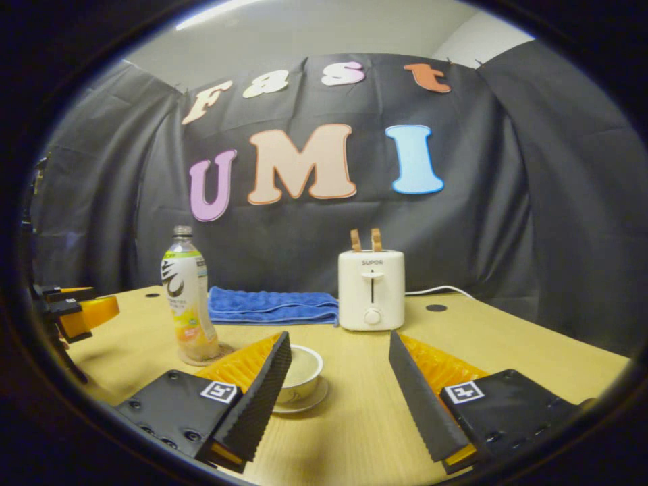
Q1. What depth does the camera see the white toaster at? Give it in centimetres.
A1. 40.4 cm

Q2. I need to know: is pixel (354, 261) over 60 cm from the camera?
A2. no

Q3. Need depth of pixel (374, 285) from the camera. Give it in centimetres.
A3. 40.3 cm

